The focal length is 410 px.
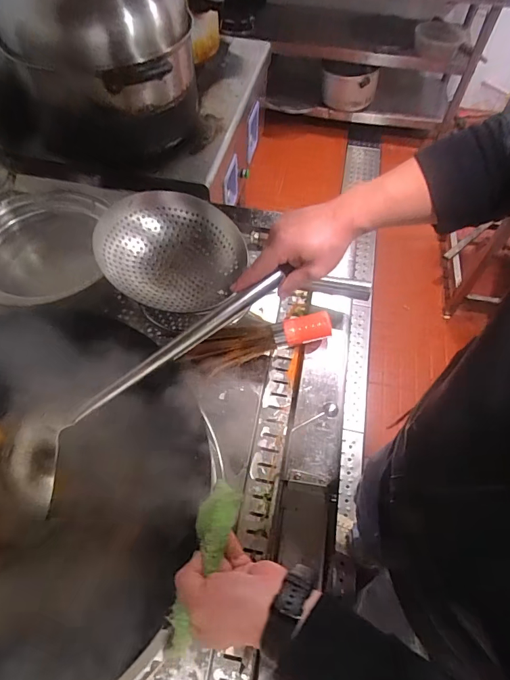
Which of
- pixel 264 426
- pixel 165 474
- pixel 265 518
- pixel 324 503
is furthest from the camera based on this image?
pixel 264 426

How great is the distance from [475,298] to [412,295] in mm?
263

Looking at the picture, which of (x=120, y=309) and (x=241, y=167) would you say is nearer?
(x=120, y=309)

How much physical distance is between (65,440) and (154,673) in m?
0.336

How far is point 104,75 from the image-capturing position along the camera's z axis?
1.346 metres

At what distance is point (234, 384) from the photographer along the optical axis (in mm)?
730

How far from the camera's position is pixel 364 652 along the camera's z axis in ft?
1.077

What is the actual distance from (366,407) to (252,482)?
1051 millimetres

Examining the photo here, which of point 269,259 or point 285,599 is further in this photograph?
point 269,259

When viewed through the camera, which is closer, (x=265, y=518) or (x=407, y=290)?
(x=265, y=518)

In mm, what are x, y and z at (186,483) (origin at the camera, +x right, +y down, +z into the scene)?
(-59, 124, 351)

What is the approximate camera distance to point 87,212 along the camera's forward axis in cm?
87.8

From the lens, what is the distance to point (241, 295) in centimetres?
47.4

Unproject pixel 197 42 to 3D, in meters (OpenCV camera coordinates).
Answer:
(-0.172, -0.892, 1.222)

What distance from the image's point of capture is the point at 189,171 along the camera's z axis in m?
1.192

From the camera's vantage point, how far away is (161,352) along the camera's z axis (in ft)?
1.511

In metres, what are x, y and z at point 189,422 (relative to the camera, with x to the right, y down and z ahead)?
(-0.079, 0.098, 0.486)

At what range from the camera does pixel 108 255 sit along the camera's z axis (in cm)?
75.2

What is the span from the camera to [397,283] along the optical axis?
185.3 centimetres

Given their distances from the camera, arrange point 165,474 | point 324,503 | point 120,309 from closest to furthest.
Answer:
point 165,474
point 324,503
point 120,309

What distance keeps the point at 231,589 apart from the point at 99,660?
0.125 metres

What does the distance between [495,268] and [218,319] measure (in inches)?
64.59

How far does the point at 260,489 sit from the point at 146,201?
1.903 ft
